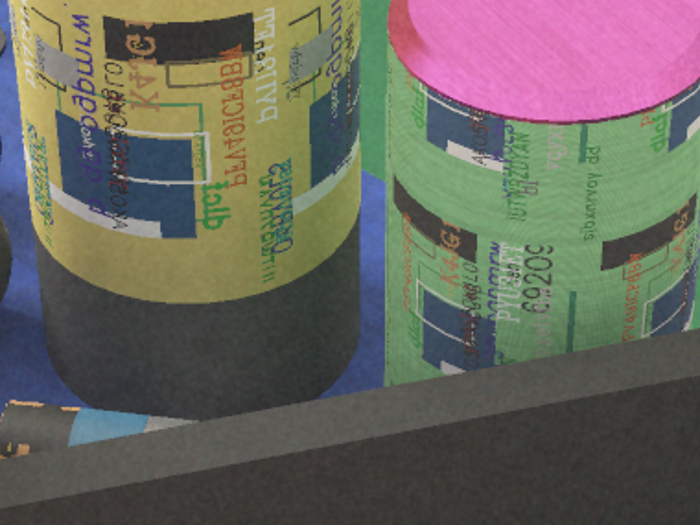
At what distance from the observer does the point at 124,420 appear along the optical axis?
0.578 metres

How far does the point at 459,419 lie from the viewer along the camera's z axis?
50.0cm

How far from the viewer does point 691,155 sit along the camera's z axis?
1.714ft

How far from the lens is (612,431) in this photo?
513 mm

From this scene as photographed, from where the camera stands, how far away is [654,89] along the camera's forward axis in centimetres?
50.4

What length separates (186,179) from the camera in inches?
21.91

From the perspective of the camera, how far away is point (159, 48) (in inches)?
21.05

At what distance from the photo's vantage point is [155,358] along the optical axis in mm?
591

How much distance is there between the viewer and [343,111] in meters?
0.572
